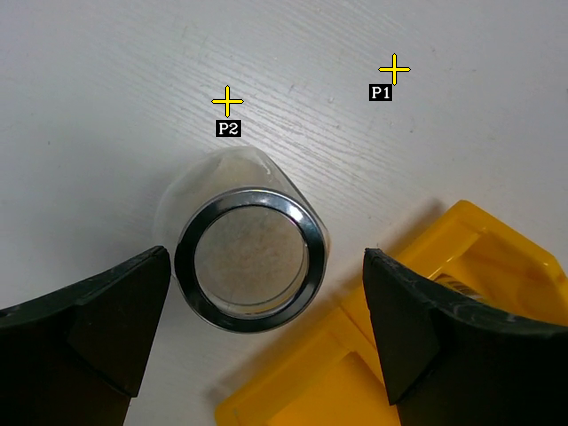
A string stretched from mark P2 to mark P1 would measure 12.5 centimeters.
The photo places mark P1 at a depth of 25.6 centimeters.
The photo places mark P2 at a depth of 24.1 centimeters.
